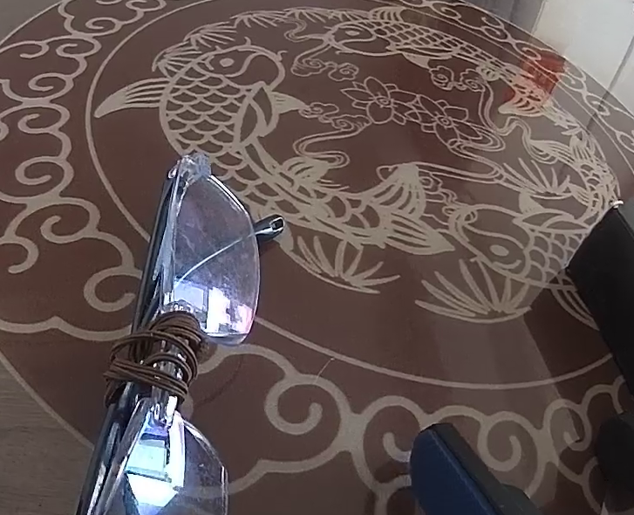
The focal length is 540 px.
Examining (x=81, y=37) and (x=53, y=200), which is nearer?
(x=53, y=200)

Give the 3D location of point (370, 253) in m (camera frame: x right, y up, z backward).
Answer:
(0.016, 0.001, -0.159)

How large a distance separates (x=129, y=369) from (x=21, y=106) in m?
0.13

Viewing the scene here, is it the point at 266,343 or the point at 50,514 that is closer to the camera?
the point at 50,514

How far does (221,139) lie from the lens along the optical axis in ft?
0.58

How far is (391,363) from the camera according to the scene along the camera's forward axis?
13.8 cm

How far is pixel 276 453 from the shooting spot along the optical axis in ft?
0.38

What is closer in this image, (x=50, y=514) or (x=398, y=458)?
(x=50, y=514)

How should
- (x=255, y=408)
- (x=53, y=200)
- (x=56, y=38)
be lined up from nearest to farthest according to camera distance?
(x=255, y=408), (x=53, y=200), (x=56, y=38)

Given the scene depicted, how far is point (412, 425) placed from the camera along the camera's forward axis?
0.13m

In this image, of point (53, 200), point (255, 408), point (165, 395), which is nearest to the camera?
point (165, 395)

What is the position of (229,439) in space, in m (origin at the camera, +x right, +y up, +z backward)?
(-0.018, -0.041, -0.114)

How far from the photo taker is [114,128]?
0.554 feet

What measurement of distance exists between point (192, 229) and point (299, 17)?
0.566 ft

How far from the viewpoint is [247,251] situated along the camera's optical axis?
13.4 centimetres

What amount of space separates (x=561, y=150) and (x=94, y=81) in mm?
204

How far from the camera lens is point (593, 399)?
0.483ft

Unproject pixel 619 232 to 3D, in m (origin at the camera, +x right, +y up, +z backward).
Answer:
(0.098, 0.008, -0.153)

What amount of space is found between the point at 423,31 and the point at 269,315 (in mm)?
204

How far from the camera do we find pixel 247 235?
5.41 inches

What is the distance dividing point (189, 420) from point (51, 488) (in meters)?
0.04

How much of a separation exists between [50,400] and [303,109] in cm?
13.7

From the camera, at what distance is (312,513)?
0.11m
